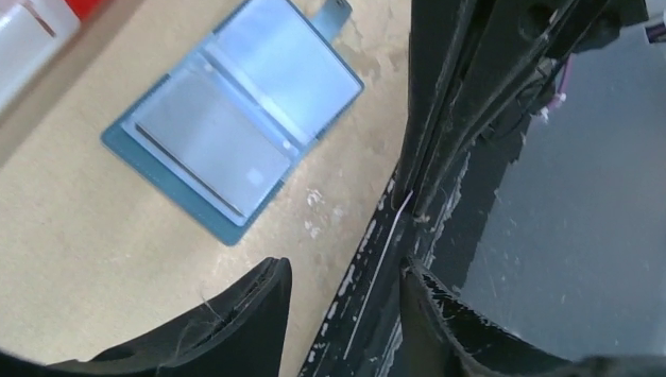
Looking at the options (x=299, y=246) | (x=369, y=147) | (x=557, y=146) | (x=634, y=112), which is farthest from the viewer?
(x=634, y=112)

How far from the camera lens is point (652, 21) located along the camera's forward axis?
0.34m

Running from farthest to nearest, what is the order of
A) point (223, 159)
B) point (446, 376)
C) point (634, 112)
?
point (634, 112) > point (223, 159) > point (446, 376)

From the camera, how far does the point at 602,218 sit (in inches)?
20.92

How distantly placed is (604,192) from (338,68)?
15.93 inches

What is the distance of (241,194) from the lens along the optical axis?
0.30 meters

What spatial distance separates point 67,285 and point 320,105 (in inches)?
7.52

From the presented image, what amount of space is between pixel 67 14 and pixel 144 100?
6.1 cm

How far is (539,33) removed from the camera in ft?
0.39

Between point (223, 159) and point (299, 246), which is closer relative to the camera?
point (223, 159)

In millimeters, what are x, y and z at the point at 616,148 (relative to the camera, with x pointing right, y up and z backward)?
(369, 53, -564)

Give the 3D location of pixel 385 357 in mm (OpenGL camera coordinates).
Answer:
(41, -132, -355)

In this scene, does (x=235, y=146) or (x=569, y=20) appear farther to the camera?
(x=235, y=146)

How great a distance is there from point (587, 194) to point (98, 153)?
0.50 m

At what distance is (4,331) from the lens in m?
0.24

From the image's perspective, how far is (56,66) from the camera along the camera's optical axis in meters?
0.27

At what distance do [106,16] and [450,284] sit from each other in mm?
322

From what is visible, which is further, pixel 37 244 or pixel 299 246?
pixel 299 246

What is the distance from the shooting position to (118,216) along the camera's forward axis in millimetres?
275

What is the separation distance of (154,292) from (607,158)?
0.54 metres

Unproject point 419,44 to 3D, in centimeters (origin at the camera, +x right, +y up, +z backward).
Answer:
(2.5, 4.3, -13.3)

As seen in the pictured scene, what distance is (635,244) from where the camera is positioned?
1.864ft

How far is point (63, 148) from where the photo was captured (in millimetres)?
264
